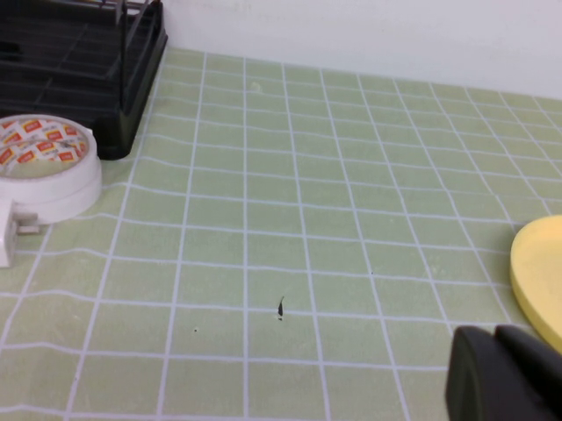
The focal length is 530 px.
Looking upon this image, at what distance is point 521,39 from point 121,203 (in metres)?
0.520

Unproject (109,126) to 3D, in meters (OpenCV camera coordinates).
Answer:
(-0.136, -0.077, 0.430)

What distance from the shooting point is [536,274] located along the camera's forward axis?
42.2 centimetres

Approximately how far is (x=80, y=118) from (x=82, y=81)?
0.138ft

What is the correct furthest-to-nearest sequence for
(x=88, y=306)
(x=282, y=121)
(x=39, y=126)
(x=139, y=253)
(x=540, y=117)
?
1. (x=540, y=117)
2. (x=282, y=121)
3. (x=39, y=126)
4. (x=139, y=253)
5. (x=88, y=306)

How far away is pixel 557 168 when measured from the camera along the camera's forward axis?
0.549 meters

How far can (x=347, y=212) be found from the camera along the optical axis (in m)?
0.440

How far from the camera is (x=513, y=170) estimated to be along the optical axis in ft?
1.748

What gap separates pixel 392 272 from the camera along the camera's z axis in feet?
1.309

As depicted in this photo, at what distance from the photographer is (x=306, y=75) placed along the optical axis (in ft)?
1.973

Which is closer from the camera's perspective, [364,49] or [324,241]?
[324,241]

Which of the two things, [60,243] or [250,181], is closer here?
[60,243]

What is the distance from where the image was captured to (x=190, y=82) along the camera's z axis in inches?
21.61

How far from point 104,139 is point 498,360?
15.51 inches

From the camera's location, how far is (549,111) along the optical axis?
0.644m

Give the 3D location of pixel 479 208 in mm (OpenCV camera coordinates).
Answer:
(177, -12, 476)

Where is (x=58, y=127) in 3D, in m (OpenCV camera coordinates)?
(-0.172, -0.074, 0.418)

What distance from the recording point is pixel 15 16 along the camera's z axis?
57.7cm

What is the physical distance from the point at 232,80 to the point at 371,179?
19.3 centimetres

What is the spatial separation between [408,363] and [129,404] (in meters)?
0.172

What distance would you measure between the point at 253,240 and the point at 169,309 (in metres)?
0.086

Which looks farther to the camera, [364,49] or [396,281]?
[364,49]

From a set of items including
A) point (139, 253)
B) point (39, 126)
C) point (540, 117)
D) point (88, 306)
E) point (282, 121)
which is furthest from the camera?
point (540, 117)
